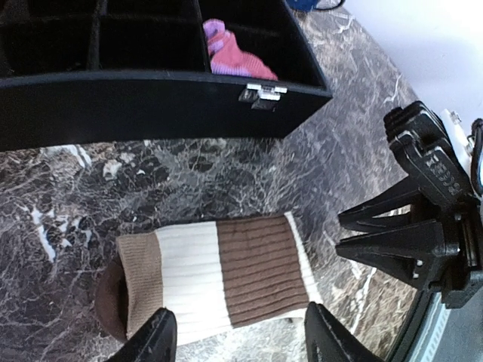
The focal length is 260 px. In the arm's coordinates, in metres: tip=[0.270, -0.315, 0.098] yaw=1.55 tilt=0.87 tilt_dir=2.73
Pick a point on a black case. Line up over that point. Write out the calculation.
Black case: pixel (151, 105)
Spot straight below the gripper: (189, 300)
Error right in the picture ≈ -0.040 m
Error up in the picture ≈ 0.115 m
Picture right, in the arm's axes = (cos(yaw), sin(yaw)) = (cos(1.55), sin(1.55)) = (0.021, 1.000)
Picture up, in the arm's axes = (-sin(yaw), cos(yaw)) = (-1.000, 0.021)
Move = error right × picture right + error up × picture up = -0.040 × (0.021, 1.000) + 0.115 × (-1.000, 0.021) = (-0.116, -0.038) m
New position = tip + move = (0.270, -0.315) + (-0.116, -0.038) = (0.154, -0.353) m
Distance to move = √((-0.116)² + (-0.038)²) = 0.122 m
Already lined up (within 0.02 m)? 0.122 ≥ 0.02, so no
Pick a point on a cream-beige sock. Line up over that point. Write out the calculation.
Cream-beige sock: pixel (219, 271)
Spot straight below the gripper: (189, 300)
Error right in the picture ≈ 0.021 m
Error up in the picture ≈ 0.019 m
Picture right, in the arm's axes = (cos(yaw), sin(yaw)) = (cos(1.55), sin(1.55)) = (0.021, 1.000)
Picture up, in the arm's axes = (-sin(yaw), cos(yaw)) = (-1.000, 0.021)
Move = error right × picture right + error up × picture up = 0.021 × (0.021, 1.000) + 0.019 × (-1.000, 0.021) = (-0.019, 0.021) m
New position = tip + move = (0.270, -0.315) + (-0.019, 0.021) = (0.251, -0.294) m
Distance to move = √((-0.019)² + 0.021²) = 0.028 m
Already lined up (within 0.02 m)? 0.028 ≥ 0.02, so no
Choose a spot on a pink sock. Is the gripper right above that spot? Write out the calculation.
Pink sock: pixel (234, 53)
Spot straight below the gripper: (189, 300)
Error right in the picture ≈ 0.013 m
Error up in the picture ≈ 0.178 m
Picture right, in the arm's axes = (cos(yaw), sin(yaw)) = (cos(1.55), sin(1.55)) = (0.021, 1.000)
Picture up, in the arm's axes = (-sin(yaw), cos(yaw)) = (-1.000, 0.021)
Move = error right × picture right + error up × picture up = 0.013 × (0.021, 1.000) + 0.178 × (-1.000, 0.021) = (-0.178, 0.017) m
New position = tip + move = (0.270, -0.315) + (-0.178, 0.017) = (0.092, -0.298) m
Distance to move = √((-0.178)² + 0.017²) = 0.179 m
Lined up (within 0.02 m)? 0.179 ≥ 0.02, so no
